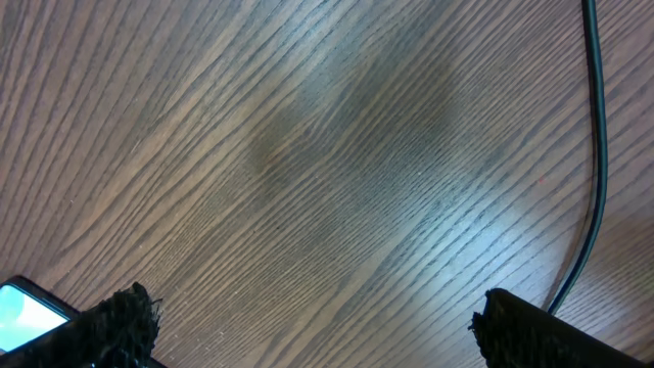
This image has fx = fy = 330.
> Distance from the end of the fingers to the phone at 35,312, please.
28.4 centimeters.
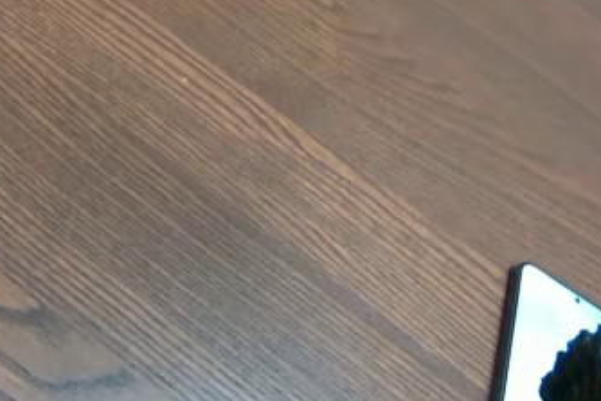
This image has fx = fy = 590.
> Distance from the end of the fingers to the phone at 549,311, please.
27.3 centimeters.
